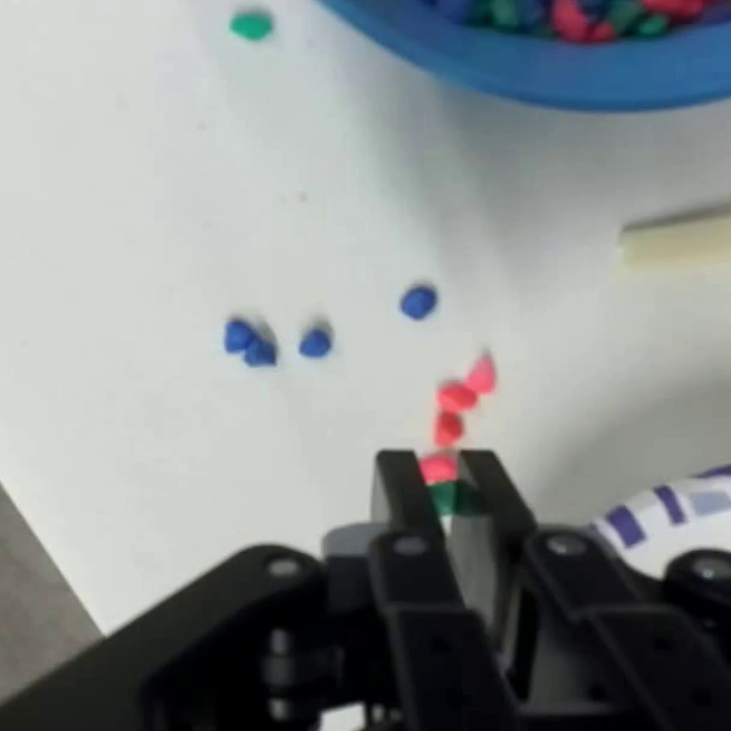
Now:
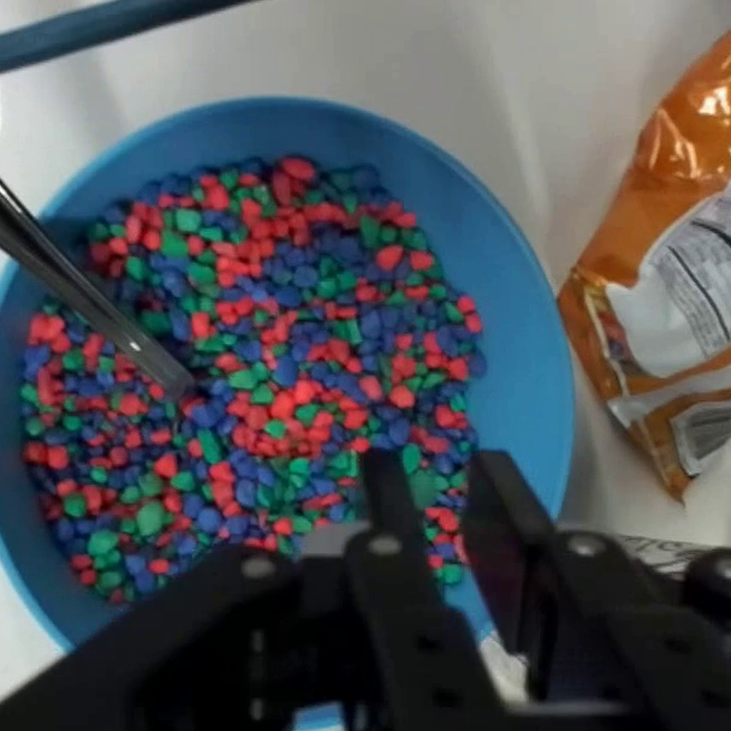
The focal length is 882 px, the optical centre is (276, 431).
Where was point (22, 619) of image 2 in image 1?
[217, 53]
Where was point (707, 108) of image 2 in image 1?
out of view
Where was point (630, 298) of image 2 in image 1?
out of view
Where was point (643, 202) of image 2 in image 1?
out of view
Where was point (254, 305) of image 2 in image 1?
out of view
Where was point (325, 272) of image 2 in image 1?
out of view
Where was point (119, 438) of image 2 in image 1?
out of view
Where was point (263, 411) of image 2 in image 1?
out of view
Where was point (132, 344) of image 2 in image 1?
out of view
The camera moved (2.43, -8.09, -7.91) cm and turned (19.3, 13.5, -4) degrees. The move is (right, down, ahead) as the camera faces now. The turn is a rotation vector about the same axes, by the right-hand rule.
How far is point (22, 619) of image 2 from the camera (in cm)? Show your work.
In image 1: (217, 53)
Lens distortion: small
With the camera's turn undone = (217, 53) rotated by (-19.3, -13.5, 4) degrees = (29, 354)
Shift in y = 354 - 619 = -265 px
Pixels from centre = 354 - 431 = -77 px
Depth = (focal length * move down - pixels from centre * move ahead) / shift = (882 * (-8.09) - (-77) * (-7.91)) / (-265) = (-7135.38 - 609.07) / (-265) = -7744.45 / (-265) = 29.2 cm
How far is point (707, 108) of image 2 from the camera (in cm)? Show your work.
In image 1: out of view, so can't triangulate
Estimated depth ~ 31.4 cm
